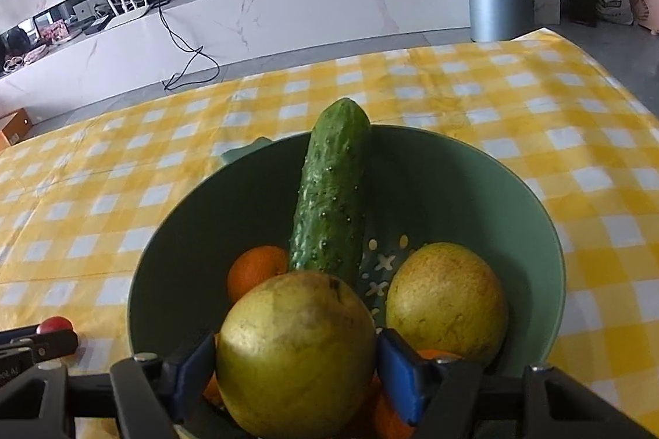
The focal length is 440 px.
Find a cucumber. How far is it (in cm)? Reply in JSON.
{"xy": [327, 235], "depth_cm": 21.4}
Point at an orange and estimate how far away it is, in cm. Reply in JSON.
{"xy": [263, 261], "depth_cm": 24.4}
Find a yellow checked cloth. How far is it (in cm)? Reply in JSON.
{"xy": [40, 230], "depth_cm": 40.4}
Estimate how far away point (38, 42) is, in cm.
181.8
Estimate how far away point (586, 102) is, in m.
0.352
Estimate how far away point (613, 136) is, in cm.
30.9
